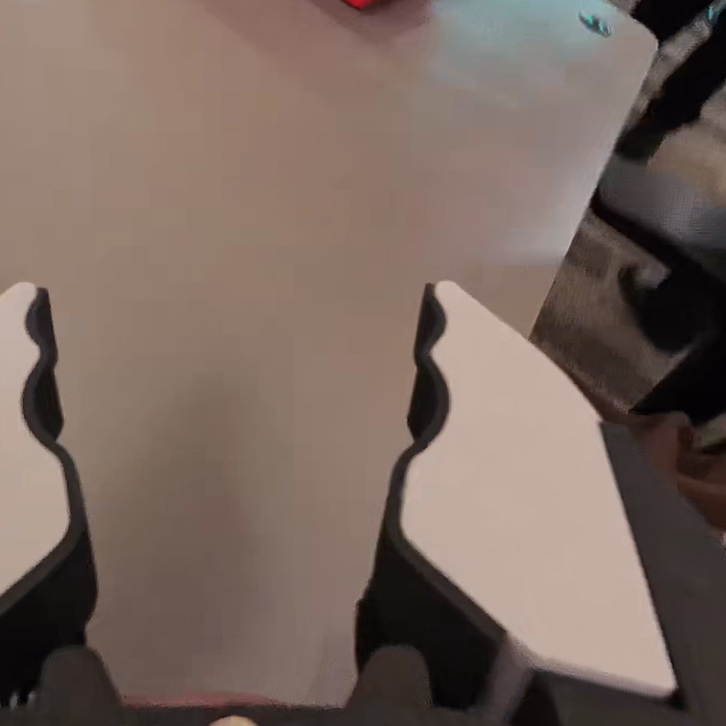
- farthest of the spot at (650, 579) and the spot at (512, 246): spot at (512, 246)
- nearest to cam (the spot at (309, 341)|the spot at (18, 568)): spot at (18, 568)
- the spot at (294, 571) z-depth (mm): 208
- the spot at (456, 548) distance from lens (mm): 75
- lens-to-spot at (445, 150) distance (mm): 392
